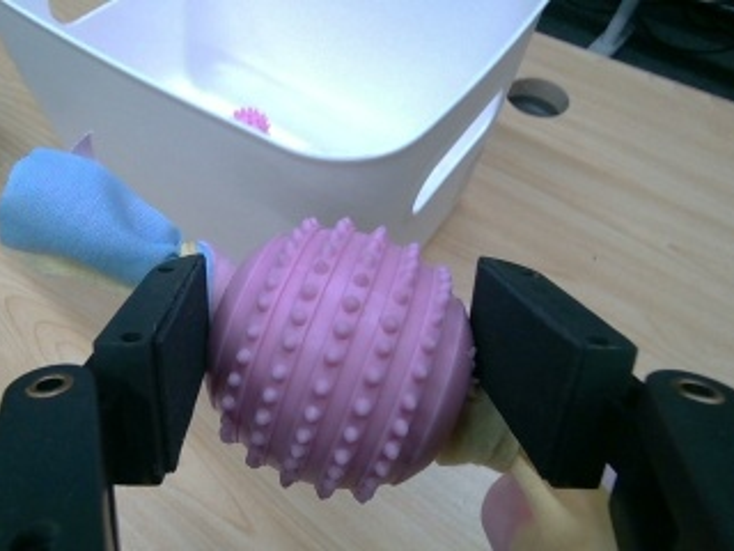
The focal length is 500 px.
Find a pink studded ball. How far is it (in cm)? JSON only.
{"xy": [342, 338], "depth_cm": 8.8}
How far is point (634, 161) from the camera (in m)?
0.364
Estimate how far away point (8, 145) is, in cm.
37.8
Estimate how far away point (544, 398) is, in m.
0.078
